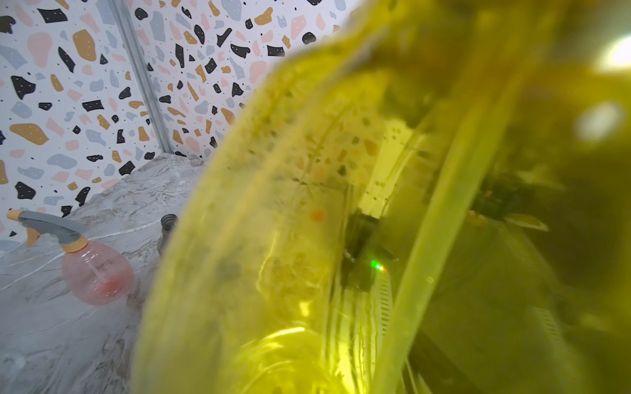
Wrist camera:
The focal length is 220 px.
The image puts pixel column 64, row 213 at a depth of 58.7 centimetres.
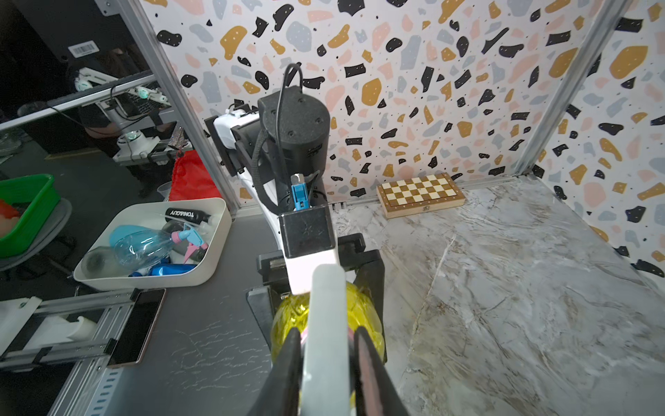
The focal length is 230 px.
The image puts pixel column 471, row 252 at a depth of 61.0 centimetres.
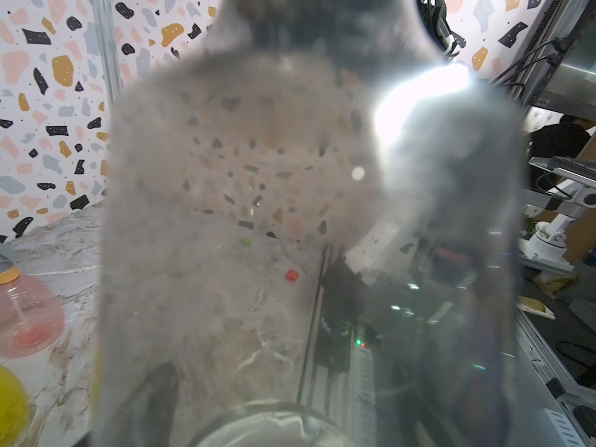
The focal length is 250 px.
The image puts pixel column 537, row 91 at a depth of 49.5 centimetres.
